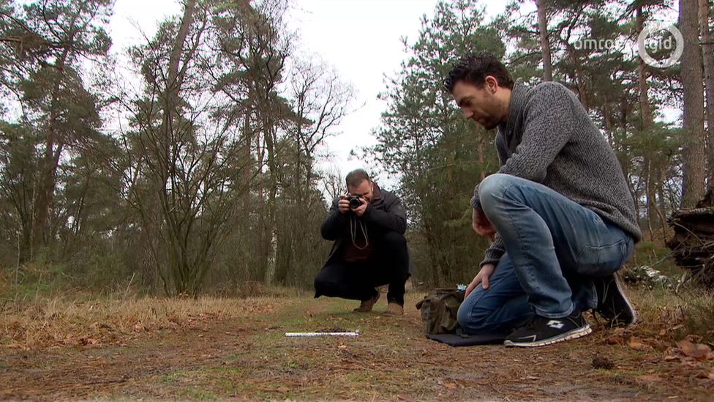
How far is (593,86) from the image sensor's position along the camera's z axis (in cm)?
1833

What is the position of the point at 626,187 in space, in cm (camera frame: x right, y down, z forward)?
(130, -7, 242)

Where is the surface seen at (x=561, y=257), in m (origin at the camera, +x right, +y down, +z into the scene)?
(0.97, 0.27, 2.38)

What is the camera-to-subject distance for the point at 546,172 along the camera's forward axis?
2398mm

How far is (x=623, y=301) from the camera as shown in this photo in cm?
255

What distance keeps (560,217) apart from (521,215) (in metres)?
0.19

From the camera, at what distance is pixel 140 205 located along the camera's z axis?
6531 mm

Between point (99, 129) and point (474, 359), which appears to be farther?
point (99, 129)

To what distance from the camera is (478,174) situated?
15.3 metres

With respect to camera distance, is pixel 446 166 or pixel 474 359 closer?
pixel 474 359

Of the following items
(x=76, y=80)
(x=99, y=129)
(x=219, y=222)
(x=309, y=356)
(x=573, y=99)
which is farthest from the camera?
(x=99, y=129)

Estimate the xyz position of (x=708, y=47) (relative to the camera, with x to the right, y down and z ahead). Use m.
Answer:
(8.25, -3.59, 11.78)

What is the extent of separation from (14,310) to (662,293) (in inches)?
220

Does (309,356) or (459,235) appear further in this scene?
(459,235)

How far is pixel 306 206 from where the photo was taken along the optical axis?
40.8ft

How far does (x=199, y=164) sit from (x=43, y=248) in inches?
205

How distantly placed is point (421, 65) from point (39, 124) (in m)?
11.3

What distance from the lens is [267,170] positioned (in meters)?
8.81

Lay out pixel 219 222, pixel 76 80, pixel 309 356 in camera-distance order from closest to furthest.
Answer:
pixel 309 356
pixel 219 222
pixel 76 80

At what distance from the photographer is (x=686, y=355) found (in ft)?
5.74

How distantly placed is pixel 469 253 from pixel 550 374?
557 inches

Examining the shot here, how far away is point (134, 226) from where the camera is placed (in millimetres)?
9680

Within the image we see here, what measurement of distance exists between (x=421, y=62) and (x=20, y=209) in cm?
1219
